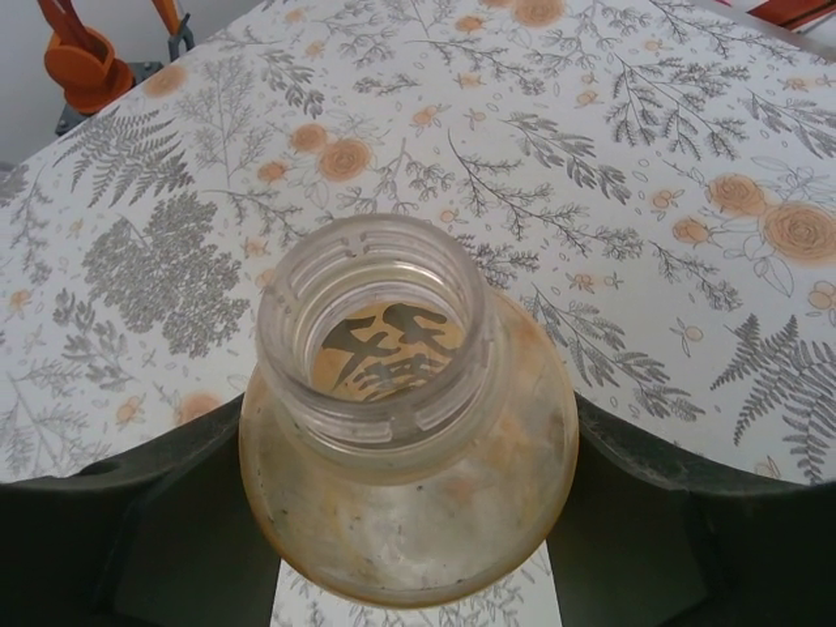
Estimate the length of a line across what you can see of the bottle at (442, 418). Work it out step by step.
Physical size ≈ 6.9 cm
Opposite edges: (247, 388), (577, 440)
Apparent size = √((577 − 247)² + (440 − 388)²) = 334 px
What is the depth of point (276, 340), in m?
0.089
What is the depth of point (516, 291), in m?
0.301
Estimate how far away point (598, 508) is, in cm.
8.7
